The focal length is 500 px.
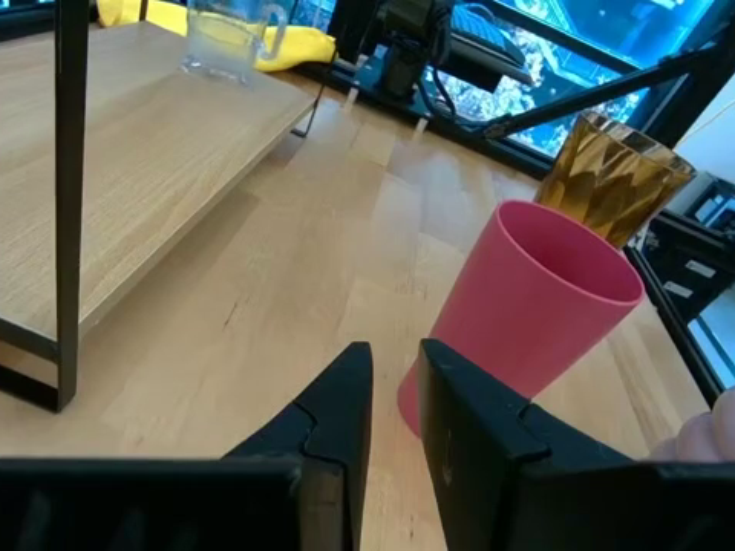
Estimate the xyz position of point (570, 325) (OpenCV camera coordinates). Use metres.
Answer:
(0.086, 0.021, 0.214)

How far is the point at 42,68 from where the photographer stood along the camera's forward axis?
0.354 m

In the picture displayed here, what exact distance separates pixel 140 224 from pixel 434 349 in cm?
22.1

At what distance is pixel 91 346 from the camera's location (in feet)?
0.823

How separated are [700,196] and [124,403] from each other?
3830mm

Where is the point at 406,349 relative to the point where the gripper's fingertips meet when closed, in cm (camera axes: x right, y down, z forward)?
(2.1, 3.1, 23.6)

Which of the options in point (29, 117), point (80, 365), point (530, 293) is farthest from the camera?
point (29, 117)

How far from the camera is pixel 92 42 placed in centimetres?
42.1

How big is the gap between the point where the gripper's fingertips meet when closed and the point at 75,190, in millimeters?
115

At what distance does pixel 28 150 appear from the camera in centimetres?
27.6

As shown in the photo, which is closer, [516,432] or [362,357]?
[516,432]

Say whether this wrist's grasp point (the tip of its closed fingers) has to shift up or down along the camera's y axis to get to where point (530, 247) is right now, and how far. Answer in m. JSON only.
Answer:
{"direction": "up", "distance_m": 0.035}

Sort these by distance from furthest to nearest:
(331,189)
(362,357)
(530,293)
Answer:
(331,189)
(530,293)
(362,357)

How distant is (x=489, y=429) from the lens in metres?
0.066

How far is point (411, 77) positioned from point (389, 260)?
37.9 cm

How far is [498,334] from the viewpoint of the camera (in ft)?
0.754

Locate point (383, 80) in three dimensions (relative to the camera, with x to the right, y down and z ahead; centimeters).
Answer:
(2.2, -27.8, 70.9)

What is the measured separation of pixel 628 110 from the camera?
723 mm

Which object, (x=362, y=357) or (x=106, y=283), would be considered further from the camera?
(x=106, y=283)

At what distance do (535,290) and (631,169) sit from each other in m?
0.201

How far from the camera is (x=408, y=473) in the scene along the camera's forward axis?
26.6cm

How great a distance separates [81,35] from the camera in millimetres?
124

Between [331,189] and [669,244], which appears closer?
[331,189]

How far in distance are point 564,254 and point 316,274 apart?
17.8cm

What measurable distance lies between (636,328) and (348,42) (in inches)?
21.76

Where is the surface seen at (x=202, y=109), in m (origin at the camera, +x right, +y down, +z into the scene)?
(-0.135, -0.136, 0.400)

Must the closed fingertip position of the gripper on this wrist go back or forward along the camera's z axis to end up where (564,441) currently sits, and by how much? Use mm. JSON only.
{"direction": "back", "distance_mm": 46}
